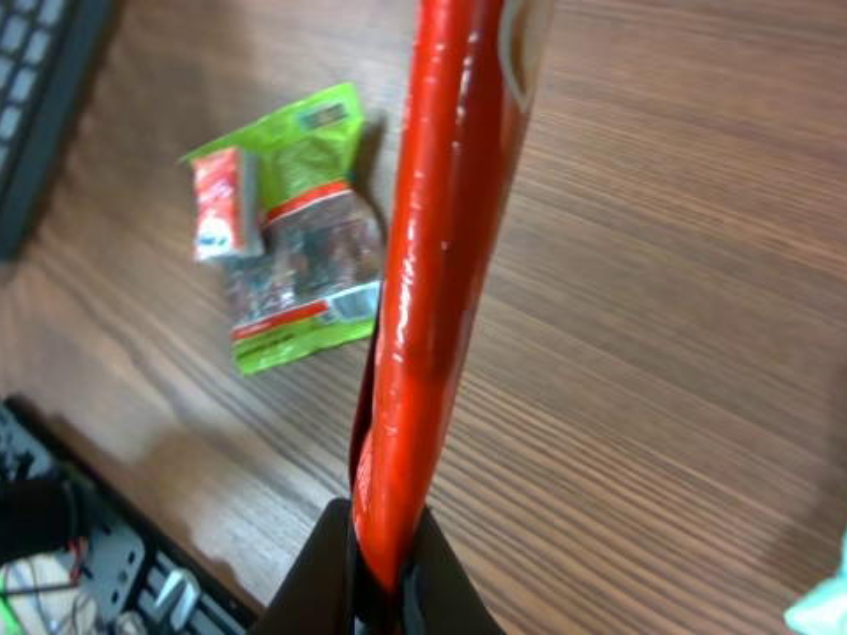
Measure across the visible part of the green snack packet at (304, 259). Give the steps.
Physical span ≈ 16.6 cm
Edge pixels: (268, 115), (326, 346)
Span in the image = √((326 - 268)² + (346 - 115)²) = 238 px
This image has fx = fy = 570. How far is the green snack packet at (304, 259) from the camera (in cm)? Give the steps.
Depth = focal length × physical span / span in the image = 570 × 16.6 / 238 = 39.8 cm
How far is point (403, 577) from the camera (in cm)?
7.7
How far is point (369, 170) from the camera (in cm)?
40.2
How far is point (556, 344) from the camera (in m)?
0.335
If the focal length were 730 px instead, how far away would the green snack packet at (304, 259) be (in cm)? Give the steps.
Depth = focal length × physical span / span in the image = 730 × 16.6 / 238 = 50.9 cm
